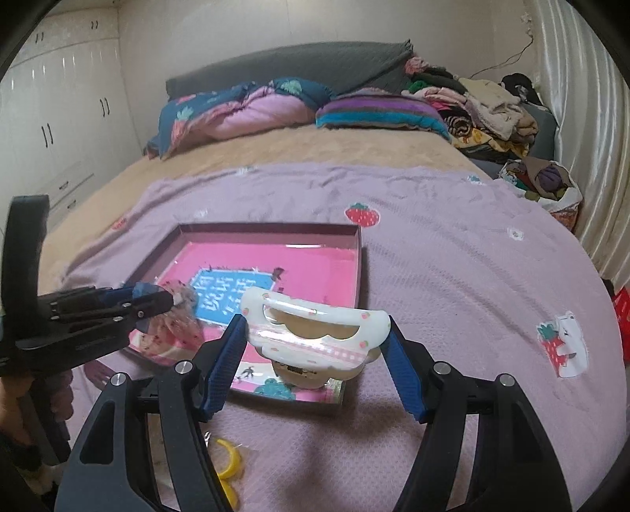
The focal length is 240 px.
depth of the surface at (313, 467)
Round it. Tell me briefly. From where the picture was taken, the surface at (313, 467) is about 13 cm away.
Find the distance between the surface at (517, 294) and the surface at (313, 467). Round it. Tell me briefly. The distance from the surface at (517, 294) to the surface at (313, 467) is 29 cm.
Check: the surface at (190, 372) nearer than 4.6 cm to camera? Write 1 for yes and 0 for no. 0
